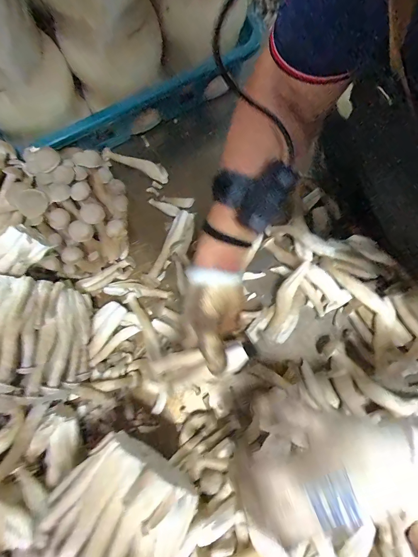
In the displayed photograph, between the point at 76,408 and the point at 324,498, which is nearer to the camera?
the point at 324,498

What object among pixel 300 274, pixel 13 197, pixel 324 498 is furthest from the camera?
pixel 300 274

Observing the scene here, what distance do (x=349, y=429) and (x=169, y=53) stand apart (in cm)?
51.2

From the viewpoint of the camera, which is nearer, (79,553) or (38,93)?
(79,553)

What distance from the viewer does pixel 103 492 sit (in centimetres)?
27.1

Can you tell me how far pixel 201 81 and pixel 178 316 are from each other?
373mm

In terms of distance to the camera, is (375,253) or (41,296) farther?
(375,253)

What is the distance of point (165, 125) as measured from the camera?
1.700 ft

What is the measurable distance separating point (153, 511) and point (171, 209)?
38.0 cm

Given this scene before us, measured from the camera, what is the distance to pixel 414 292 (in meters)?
0.40

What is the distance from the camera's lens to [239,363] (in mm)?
330

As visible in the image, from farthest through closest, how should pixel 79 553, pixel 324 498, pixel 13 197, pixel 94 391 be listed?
pixel 94 391, pixel 13 197, pixel 79 553, pixel 324 498

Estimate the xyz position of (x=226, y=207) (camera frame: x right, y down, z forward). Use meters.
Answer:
(0.019, -0.078, 0.336)

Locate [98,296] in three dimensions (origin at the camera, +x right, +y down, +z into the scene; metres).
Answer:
(-0.160, 0.026, 0.440)

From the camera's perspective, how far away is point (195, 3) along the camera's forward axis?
393 millimetres

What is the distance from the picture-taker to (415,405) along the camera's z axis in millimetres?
400

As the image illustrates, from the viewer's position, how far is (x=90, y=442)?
40.1 centimetres

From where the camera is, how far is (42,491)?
1.091 feet

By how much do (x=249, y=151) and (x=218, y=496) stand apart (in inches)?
14.73

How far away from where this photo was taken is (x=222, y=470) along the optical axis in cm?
35.0

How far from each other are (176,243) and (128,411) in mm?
244

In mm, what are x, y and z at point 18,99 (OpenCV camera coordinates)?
(-226, -212, 359)

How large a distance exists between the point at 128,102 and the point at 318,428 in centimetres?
45.8
